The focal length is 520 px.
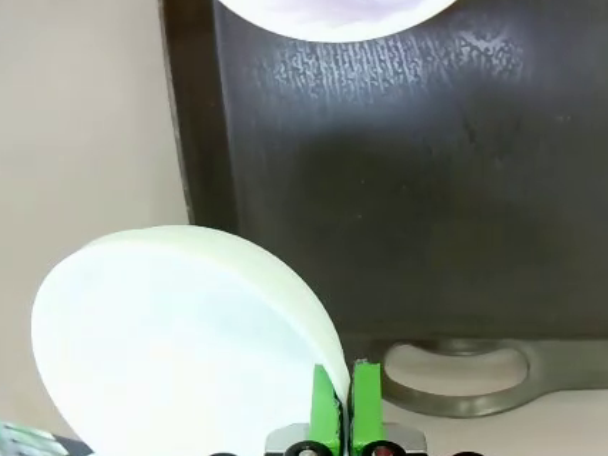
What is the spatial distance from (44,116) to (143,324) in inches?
8.33

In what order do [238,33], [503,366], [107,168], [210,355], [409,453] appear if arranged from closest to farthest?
1. [409,453]
2. [210,355]
3. [238,33]
4. [503,366]
5. [107,168]

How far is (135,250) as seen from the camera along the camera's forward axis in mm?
143

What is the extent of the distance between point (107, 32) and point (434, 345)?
0.889 ft

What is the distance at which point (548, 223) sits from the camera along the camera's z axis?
0.254 meters

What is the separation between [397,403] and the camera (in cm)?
28.3

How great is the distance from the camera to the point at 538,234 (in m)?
0.258

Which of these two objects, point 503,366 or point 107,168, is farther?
point 107,168

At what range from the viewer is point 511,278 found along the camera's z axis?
0.889 feet

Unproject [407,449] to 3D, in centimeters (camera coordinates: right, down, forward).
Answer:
(2.3, 5.0, 10.9)

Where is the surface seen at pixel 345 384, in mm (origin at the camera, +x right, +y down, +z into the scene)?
(11, 41, 133)

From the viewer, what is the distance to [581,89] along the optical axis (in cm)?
22.5

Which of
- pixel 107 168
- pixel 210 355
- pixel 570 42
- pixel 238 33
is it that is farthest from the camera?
pixel 107 168

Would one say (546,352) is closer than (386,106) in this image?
No

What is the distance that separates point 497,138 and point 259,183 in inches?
5.10

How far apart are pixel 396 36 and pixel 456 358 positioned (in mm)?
187

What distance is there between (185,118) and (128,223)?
0.098 meters

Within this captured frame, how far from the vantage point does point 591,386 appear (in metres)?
0.258

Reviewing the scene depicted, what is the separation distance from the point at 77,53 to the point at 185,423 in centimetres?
23.1

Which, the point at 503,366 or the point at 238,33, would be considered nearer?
the point at 238,33

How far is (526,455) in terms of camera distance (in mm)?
317

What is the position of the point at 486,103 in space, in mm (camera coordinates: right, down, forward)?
(89, -63, 240)

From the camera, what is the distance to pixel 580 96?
22.6 centimetres
